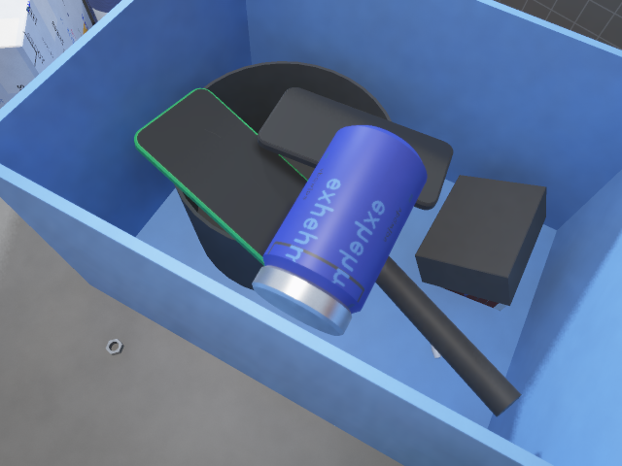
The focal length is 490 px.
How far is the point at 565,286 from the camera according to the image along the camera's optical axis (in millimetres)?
421

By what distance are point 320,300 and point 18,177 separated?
186mm

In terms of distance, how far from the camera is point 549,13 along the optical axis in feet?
2.111

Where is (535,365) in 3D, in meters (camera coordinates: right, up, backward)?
(0.184, -0.109, -0.399)

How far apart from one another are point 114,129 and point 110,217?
9.1 centimetres

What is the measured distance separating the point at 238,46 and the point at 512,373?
42.3 cm

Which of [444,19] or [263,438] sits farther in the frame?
[263,438]

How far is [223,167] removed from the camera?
37.6cm

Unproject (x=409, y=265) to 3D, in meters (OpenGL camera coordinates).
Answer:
(0.102, -0.034, -0.507)

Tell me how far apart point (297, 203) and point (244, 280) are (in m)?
0.181

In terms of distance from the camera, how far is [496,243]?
0.419 metres

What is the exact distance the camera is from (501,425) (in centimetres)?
40.8

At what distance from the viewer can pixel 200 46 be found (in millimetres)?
457

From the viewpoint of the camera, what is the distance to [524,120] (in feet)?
1.434

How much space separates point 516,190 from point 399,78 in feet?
0.503

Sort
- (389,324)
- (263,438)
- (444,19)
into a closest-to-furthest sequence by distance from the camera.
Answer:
1. (444,19)
2. (263,438)
3. (389,324)

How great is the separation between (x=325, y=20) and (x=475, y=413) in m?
0.388

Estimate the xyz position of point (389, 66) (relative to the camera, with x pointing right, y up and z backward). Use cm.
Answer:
(7.4, 15.8, -46.6)

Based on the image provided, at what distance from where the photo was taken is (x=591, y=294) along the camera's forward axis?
1.176 ft

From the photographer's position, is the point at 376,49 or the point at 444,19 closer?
the point at 444,19

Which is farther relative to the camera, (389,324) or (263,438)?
(389,324)

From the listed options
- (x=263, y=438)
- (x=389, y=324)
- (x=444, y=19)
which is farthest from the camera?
(x=389, y=324)

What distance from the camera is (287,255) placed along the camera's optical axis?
0.932ft
